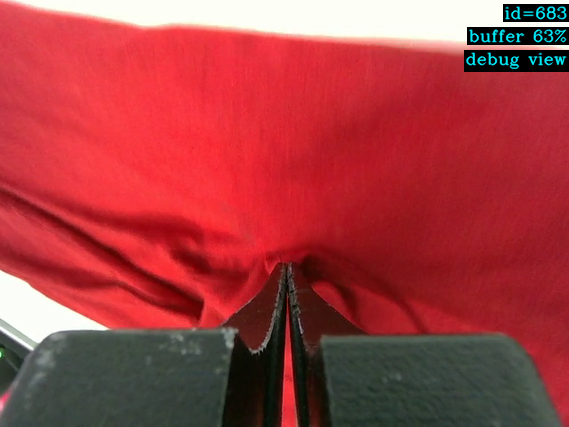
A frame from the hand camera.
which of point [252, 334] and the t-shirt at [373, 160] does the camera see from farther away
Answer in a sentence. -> The t-shirt at [373, 160] is farther.
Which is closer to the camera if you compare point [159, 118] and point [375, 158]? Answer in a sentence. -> Point [375, 158] is closest.
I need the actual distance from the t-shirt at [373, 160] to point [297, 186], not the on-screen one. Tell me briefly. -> About 33 mm, straight-line.
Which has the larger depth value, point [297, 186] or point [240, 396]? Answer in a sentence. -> Point [297, 186] is further away.
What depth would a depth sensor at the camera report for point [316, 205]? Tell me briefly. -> Around 137 mm.
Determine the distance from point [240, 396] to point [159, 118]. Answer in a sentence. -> They're about 143 mm apart.
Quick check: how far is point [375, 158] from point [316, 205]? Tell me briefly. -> 30 mm or so.
